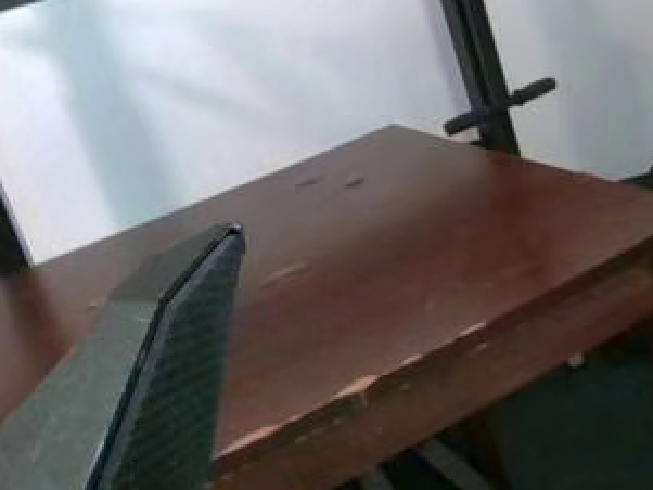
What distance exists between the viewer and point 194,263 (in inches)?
3.98

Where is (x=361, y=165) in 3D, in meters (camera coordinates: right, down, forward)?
(0.042, -0.094, 1.028)

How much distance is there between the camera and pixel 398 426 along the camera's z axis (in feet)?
1.867

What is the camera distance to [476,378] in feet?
1.910

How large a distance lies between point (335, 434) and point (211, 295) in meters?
0.464

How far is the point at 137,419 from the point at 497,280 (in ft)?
1.872

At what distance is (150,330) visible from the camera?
0.290 ft

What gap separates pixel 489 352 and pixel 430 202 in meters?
0.287

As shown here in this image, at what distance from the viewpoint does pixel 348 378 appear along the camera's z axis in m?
0.574

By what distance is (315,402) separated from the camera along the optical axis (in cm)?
55.8

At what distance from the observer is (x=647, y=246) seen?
608mm

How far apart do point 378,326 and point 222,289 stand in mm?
528

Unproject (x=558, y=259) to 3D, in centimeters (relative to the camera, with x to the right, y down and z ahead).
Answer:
(16.9, 1.0, 62.7)

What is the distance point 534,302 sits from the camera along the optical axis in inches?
23.04

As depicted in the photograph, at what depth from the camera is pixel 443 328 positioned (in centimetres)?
59.0

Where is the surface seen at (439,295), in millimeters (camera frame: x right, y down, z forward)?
(83, 36, 639)
